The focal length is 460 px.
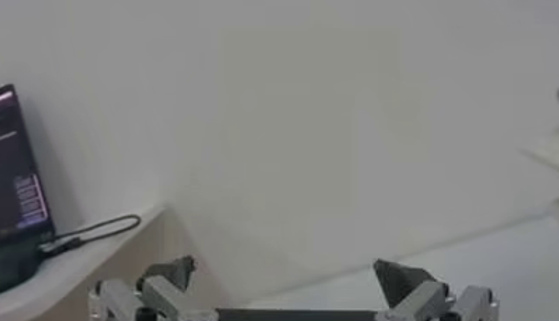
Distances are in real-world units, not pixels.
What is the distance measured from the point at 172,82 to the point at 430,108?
401 millimetres

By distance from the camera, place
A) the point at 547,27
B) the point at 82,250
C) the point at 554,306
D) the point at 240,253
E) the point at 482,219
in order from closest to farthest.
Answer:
the point at 554,306 → the point at 82,250 → the point at 547,27 → the point at 482,219 → the point at 240,253

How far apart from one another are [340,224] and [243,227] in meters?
0.16

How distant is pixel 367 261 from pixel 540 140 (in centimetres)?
40.0

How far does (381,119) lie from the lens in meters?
0.70

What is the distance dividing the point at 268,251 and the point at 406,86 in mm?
338

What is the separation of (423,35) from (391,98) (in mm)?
101

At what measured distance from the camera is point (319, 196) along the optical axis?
0.73 metres

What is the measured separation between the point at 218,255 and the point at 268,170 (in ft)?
0.56

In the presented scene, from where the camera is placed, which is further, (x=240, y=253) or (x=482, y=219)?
(x=240, y=253)

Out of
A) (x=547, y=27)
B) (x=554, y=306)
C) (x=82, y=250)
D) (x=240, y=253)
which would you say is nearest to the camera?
(x=554, y=306)

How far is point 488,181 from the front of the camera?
0.69 metres

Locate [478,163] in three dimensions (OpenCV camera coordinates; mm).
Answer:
(295, 4, 693)

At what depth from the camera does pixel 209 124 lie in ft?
2.42

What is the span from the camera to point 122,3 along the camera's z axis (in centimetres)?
72.3

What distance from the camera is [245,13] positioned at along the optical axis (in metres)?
0.70

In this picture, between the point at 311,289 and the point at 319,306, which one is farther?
the point at 311,289

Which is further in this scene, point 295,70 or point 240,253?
point 240,253

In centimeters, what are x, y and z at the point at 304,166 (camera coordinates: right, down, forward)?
(3.8, 0.9, 72.7)

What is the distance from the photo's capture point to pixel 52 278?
1.647 ft

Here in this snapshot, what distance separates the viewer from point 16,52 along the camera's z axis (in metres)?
0.76

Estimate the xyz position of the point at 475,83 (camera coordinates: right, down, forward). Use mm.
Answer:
(284, -112, 675)

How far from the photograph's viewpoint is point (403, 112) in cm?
69.5
